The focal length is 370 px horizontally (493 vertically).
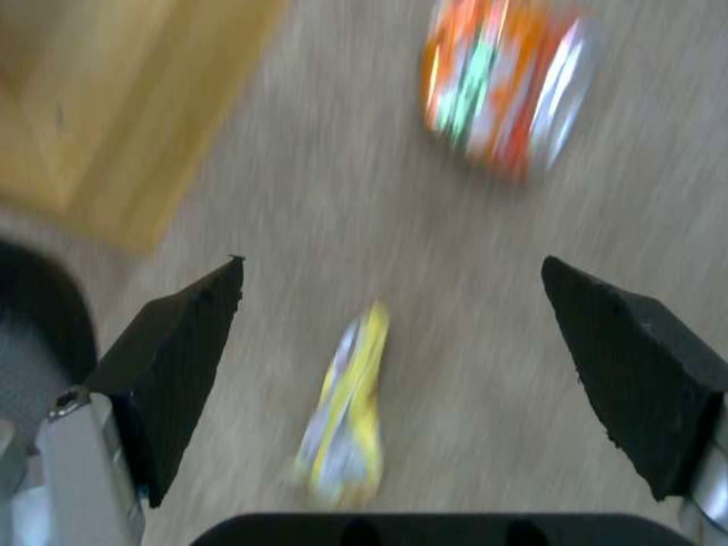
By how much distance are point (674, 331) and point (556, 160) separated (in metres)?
0.214

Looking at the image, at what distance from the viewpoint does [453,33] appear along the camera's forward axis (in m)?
0.258

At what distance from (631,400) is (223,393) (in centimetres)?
32.4

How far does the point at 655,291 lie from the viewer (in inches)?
9.30

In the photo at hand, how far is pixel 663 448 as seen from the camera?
76 millimetres

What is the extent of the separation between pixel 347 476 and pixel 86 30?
349 millimetres

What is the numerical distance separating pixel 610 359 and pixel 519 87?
194 millimetres

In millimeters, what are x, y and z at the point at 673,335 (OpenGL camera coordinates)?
(67, -11, -79)

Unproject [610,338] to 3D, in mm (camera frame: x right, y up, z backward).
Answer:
(61, -13, -91)

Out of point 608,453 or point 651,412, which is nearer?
point 651,412

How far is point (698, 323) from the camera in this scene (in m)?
0.226

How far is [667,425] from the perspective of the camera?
0.244ft

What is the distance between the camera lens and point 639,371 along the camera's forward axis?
82 millimetres

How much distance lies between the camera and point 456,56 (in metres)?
0.258

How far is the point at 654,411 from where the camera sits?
0.255 feet

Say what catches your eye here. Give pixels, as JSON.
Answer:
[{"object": "yellow wrapper", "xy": [344, 425]}, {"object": "can", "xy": [503, 83]}]
